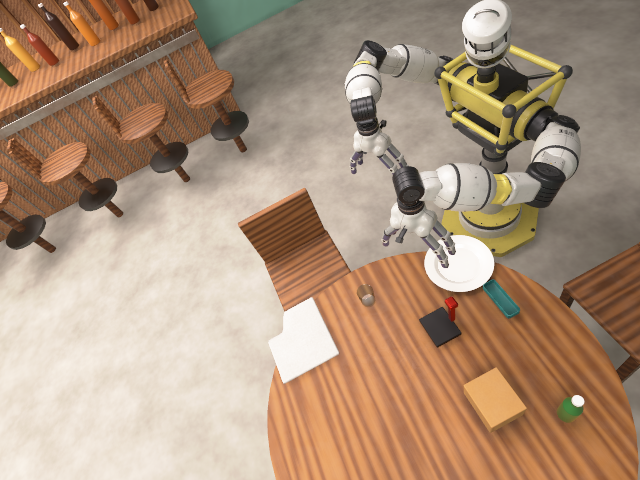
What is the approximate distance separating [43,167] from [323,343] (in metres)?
2.881

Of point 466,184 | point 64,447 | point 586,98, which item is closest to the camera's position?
point 466,184

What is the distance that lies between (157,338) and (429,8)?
4.181 m

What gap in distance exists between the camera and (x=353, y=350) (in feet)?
5.384

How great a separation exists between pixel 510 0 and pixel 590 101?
1.671 meters

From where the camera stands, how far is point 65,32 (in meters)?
3.408

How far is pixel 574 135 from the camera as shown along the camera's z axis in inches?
58.99

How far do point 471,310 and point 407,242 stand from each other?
1168mm

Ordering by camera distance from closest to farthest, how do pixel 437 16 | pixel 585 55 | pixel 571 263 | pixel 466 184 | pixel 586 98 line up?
pixel 466 184, pixel 571 263, pixel 586 98, pixel 585 55, pixel 437 16

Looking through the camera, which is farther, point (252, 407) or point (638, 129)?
point (638, 129)

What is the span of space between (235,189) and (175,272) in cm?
87.7

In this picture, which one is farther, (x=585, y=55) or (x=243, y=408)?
(x=585, y=55)

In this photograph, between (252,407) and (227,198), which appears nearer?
(252,407)

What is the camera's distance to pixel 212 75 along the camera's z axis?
3306 mm

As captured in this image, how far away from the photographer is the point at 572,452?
4.137ft

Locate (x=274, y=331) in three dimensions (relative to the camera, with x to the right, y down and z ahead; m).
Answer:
(-0.297, 0.596, 2.635)

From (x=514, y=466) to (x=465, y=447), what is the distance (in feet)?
0.491

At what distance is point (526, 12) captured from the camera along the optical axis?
3806mm

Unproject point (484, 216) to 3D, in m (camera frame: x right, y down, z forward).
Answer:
(1.018, -0.145, 2.501)

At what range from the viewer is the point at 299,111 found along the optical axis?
12.838 ft

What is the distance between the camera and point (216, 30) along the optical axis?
16.730ft

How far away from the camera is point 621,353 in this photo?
2025mm

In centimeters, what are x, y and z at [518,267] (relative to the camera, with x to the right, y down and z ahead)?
(119.0, 16.5, 242.4)
